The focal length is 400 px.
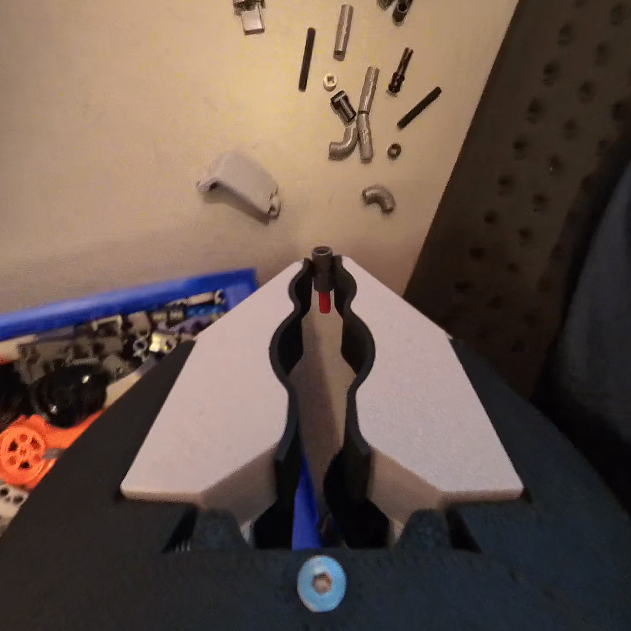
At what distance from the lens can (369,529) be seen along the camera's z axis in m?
0.257

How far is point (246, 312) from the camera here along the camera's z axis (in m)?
0.105

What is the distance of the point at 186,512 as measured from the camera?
63 mm

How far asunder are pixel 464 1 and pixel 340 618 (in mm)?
291

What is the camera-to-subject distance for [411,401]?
79 mm

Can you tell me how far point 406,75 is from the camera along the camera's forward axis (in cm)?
22.9

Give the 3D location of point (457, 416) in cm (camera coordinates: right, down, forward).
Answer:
(2.7, 1.9, 7.6)

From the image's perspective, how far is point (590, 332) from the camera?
21.1 centimetres

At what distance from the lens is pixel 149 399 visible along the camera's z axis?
0.081 metres

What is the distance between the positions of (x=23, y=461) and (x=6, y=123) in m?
0.184

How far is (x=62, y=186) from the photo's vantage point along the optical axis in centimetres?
22.4

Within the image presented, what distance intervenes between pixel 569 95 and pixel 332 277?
0.633ft

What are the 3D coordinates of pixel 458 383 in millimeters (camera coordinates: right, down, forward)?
(30, 14, 83)

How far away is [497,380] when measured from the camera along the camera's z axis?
0.273 feet

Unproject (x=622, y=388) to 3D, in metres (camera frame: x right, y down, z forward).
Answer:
(0.150, 0.035, 0.192)
